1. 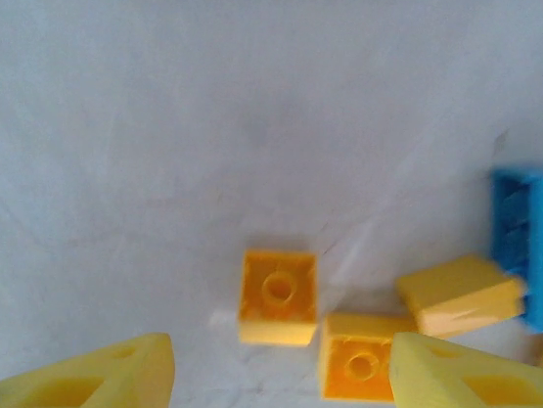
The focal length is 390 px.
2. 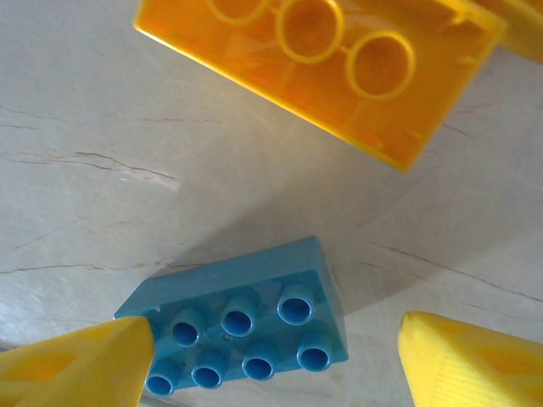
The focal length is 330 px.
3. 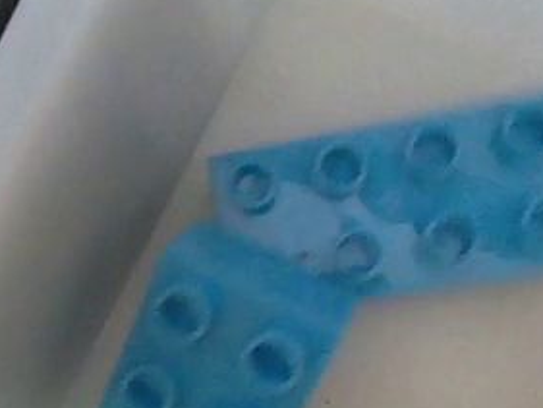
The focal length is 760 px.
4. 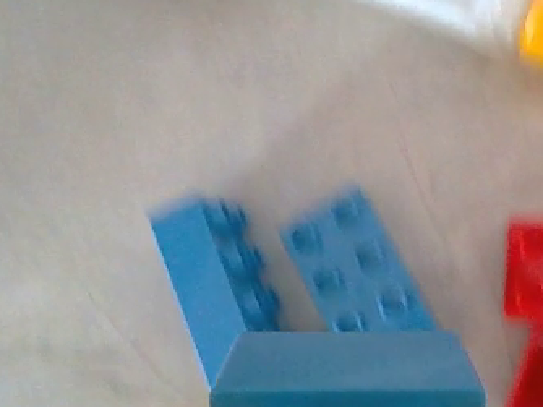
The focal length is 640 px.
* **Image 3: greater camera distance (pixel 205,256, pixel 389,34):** pixel 389,34
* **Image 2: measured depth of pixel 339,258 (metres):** 0.104
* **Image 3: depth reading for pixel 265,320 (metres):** 0.126
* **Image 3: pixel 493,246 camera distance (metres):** 0.143
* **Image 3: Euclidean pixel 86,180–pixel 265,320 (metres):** 0.038
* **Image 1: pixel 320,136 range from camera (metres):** 0.165
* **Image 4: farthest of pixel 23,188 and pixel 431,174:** pixel 23,188
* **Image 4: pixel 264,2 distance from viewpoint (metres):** 0.247
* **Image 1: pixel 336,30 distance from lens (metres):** 0.157
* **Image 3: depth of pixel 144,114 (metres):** 0.122
